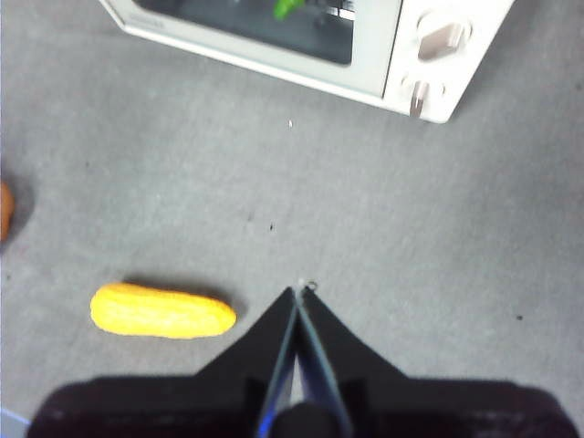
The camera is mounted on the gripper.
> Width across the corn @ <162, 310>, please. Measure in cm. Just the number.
4.1
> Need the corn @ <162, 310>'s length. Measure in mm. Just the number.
134
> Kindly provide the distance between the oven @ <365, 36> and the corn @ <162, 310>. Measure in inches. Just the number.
11.3
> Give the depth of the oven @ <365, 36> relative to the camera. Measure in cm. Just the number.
32.2
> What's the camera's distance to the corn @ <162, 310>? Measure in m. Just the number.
0.369
